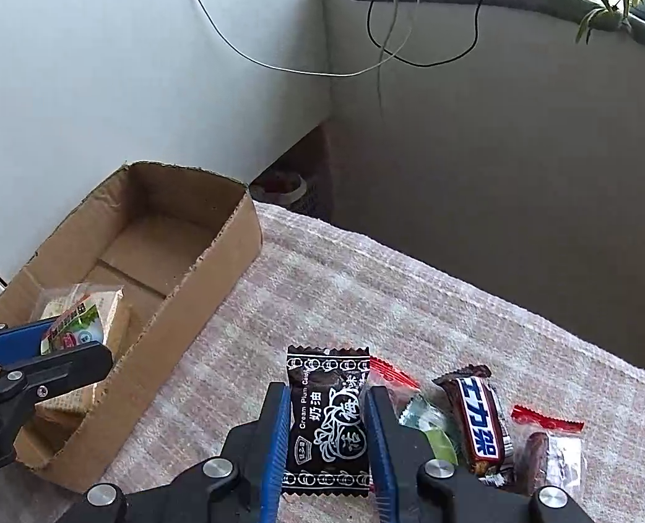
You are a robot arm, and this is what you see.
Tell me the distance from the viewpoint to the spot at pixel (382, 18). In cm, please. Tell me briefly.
Approximately 50.8 cm.
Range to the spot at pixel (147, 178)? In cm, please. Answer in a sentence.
I'd say 34.5 cm.
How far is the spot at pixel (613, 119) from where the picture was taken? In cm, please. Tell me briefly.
Roughly 39.7 cm.
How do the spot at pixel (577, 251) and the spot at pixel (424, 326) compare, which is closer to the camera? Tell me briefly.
The spot at pixel (424, 326).
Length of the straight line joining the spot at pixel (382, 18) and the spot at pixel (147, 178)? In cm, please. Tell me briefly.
Roughly 43.2 cm in a straight line.
